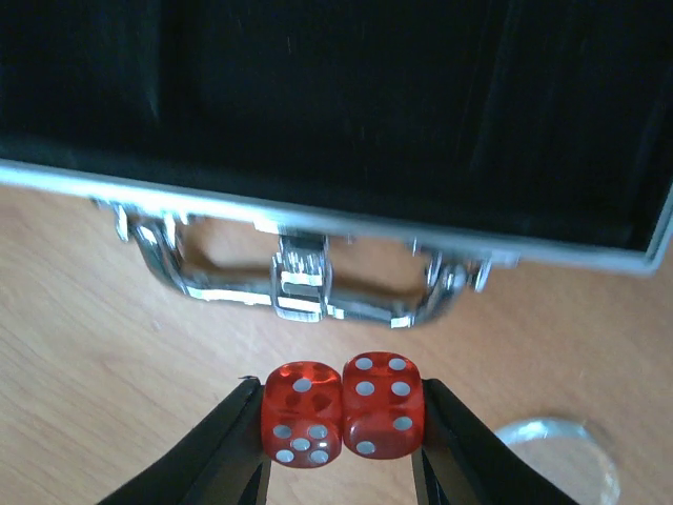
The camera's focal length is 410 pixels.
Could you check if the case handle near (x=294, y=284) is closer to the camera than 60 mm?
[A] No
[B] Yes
[A] No

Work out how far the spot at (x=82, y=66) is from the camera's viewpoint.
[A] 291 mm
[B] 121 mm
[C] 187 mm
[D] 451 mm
[B] 121 mm

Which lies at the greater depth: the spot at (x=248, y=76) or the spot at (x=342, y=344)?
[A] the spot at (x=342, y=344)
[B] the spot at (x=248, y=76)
[A] the spot at (x=342, y=344)

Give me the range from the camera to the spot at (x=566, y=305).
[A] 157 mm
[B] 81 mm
[A] 157 mm

